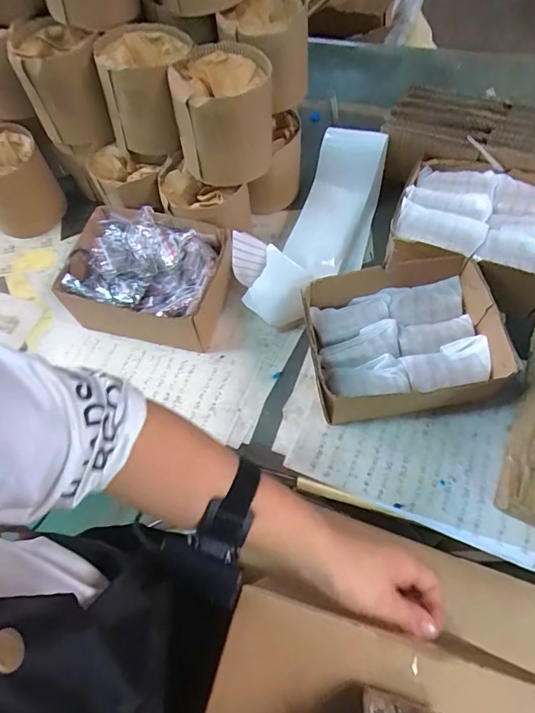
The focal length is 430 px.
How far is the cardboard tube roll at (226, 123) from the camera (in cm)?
54.9
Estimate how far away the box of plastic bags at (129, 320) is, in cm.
57.8
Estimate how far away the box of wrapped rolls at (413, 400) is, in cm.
51.8
